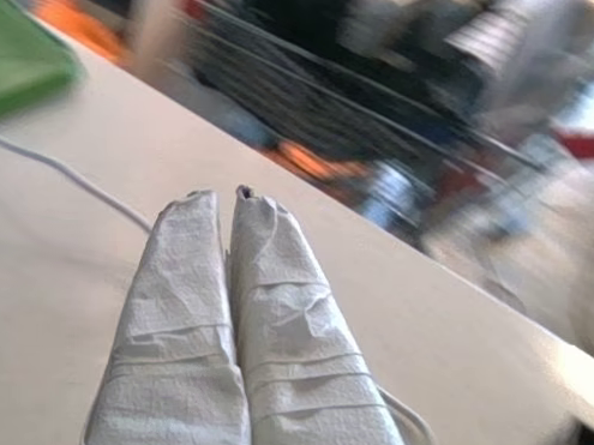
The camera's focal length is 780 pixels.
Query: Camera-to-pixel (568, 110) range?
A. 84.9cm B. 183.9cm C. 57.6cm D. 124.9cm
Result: D. 124.9cm
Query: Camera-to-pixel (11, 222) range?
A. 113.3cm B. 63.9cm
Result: B. 63.9cm
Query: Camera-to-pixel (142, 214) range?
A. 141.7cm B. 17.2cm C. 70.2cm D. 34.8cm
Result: C. 70.2cm
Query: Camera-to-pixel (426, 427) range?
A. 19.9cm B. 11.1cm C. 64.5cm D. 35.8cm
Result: C. 64.5cm
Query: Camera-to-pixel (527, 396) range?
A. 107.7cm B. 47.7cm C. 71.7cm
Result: C. 71.7cm
